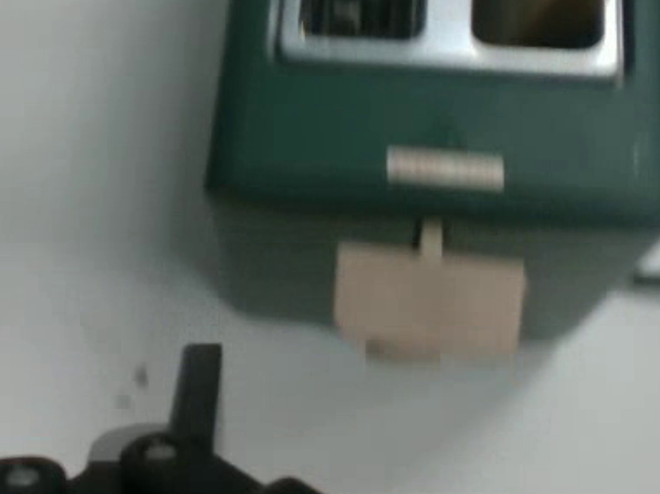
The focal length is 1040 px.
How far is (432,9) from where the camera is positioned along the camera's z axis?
28.9cm

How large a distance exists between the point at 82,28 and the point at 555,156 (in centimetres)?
27.3

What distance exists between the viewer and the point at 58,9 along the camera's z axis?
0.476 metres

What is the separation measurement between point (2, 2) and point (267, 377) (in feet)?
0.707

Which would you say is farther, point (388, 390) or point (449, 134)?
point (388, 390)

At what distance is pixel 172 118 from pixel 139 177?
0.031 metres

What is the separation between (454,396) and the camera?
425 millimetres

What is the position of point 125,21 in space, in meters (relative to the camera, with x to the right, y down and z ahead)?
(-0.094, -0.104, 0.474)

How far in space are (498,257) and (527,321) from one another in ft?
0.291

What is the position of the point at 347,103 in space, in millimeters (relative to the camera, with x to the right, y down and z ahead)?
(5, -39, 281)

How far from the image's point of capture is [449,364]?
1.406 feet

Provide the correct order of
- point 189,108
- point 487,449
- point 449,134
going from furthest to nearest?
1. point 189,108
2. point 487,449
3. point 449,134

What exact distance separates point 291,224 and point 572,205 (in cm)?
7.6

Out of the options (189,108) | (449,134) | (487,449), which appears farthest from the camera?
(189,108)

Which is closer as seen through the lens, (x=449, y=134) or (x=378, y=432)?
(x=449, y=134)

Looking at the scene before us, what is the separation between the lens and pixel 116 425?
0.419m

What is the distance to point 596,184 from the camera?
276mm

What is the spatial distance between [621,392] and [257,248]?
0.588 ft

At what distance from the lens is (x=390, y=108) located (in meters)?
0.280

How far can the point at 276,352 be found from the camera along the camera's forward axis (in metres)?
0.429

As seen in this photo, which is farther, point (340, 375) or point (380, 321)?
point (340, 375)

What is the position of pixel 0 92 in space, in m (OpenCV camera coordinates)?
(-0.148, -0.069, 0.463)

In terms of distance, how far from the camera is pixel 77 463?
41.6 cm
